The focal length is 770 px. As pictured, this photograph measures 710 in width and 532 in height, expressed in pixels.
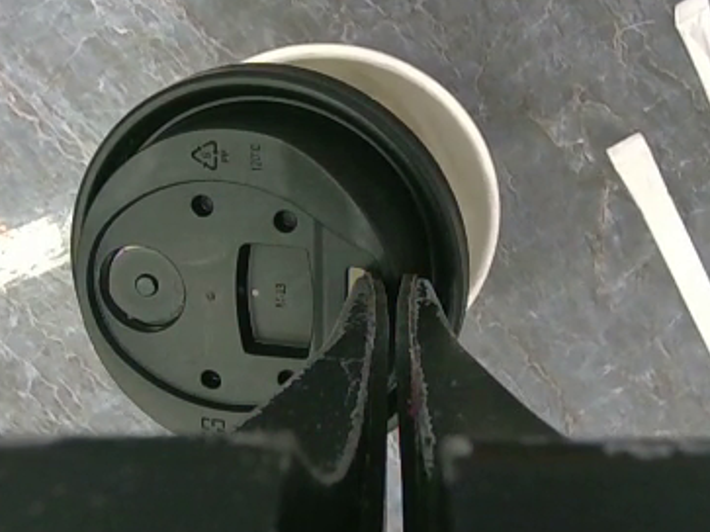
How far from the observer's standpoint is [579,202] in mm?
293

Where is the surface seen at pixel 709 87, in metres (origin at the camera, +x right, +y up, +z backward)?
(0.135, 0.068, -0.277)

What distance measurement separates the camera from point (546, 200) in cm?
29.1

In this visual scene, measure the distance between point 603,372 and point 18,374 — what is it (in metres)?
0.233

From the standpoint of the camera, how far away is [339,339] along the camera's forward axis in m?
0.111

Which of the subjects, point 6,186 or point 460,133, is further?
point 6,186

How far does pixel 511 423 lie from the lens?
81 mm

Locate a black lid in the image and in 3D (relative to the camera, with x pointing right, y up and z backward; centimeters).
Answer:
(253,286), at (-2.0, -0.4, -15.9)

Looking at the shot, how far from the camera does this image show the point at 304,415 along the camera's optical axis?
0.277ft

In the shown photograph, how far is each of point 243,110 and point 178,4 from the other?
0.126 meters

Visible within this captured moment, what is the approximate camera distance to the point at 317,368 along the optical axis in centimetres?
10.0

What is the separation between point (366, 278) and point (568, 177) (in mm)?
170

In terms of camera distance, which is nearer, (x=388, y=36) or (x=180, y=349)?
(x=180, y=349)

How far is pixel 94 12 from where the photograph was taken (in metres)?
0.254

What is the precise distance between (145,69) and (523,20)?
134 mm

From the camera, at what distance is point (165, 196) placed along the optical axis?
6.01 inches

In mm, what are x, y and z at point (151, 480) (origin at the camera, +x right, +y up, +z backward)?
(-9, -9, -35)

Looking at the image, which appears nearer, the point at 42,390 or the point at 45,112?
the point at 45,112
